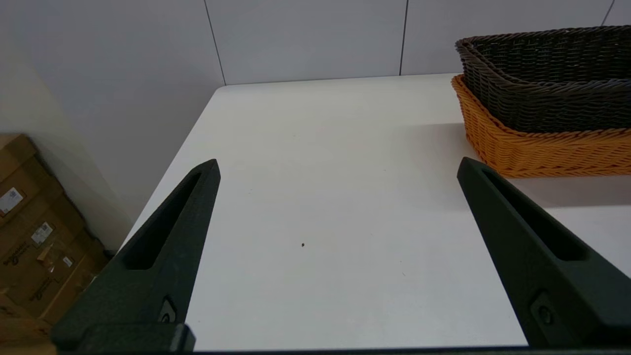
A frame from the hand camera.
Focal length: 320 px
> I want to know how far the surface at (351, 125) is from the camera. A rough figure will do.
Measured from the camera, the surface at (351, 125) is 55 centimetres away.
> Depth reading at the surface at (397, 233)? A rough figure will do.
The distance between the lens and the surface at (397, 233) is 37 centimetres.
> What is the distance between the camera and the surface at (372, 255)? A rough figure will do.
The depth at the surface at (372, 255) is 35 centimetres.
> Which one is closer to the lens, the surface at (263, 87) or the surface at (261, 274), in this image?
For the surface at (263, 87) versus the surface at (261, 274), closer to the camera is the surface at (261, 274).
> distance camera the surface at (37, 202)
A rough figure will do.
In this image, the depth of the surface at (37, 202) is roughly 82 centimetres.
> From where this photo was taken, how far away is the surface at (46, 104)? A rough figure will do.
The distance between the camera and the surface at (46, 104) comes out to 72 centimetres.
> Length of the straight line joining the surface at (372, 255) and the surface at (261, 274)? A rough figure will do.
A straight line from the surface at (372, 255) to the surface at (261, 274) would be 12 centimetres long.
